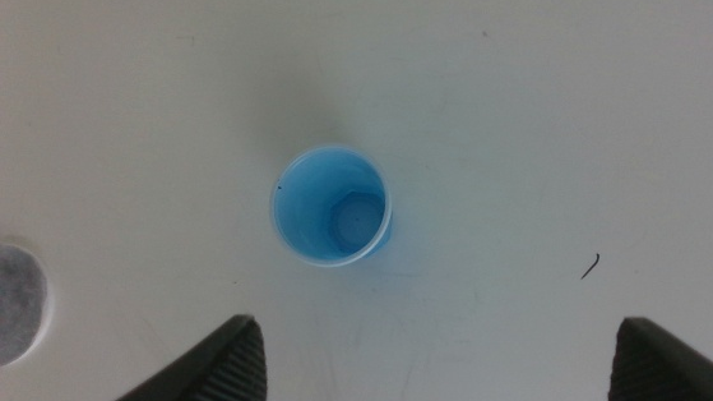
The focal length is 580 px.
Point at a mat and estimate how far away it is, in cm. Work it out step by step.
Pixel: (19, 300)
Endpoints: (26, 250), (26, 355)
Span in the image = 355 − 250 = 105 px
True span ≈ 7.7 cm
Depth = focal length × true span / span in the image = 580 × 7.7 / 105 = 42.5 cm
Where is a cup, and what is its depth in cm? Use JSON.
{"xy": [333, 206], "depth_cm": 40.8}
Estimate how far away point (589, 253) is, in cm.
38.9
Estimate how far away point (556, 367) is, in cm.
38.0
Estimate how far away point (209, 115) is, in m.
0.437
